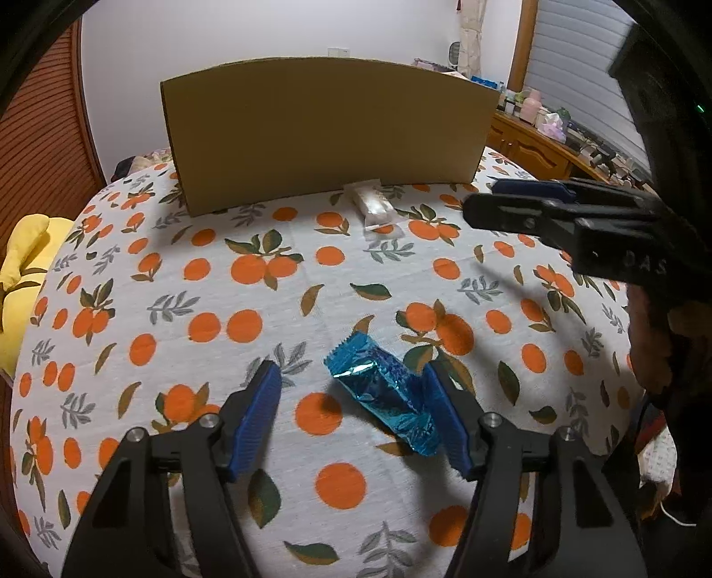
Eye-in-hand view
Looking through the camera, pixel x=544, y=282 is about 186 mm away.
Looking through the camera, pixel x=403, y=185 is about 257 mm away.
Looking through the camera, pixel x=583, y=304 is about 176 mm away.
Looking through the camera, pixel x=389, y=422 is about 106 mm away.
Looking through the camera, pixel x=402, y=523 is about 82 mm away.
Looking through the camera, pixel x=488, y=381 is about 129 mm away.
